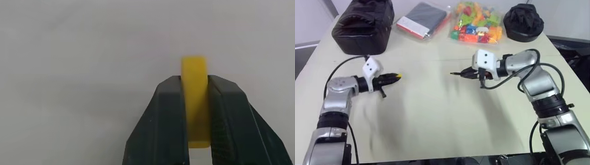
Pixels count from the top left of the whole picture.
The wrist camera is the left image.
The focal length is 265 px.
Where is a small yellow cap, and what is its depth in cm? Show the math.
Pixel: (195, 96)
Endpoints: (193, 56), (196, 147)
Size in the image = sqrt((196 - 193)**2 + (147 - 56)**2) = 91 px
Physical size ~ 3.1 cm
Distance = focal length * physical size / size in the image = 265 * 3.1 / 91 = 9.0 cm
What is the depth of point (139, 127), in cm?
6.9
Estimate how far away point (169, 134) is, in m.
0.065
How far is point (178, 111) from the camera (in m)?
0.071
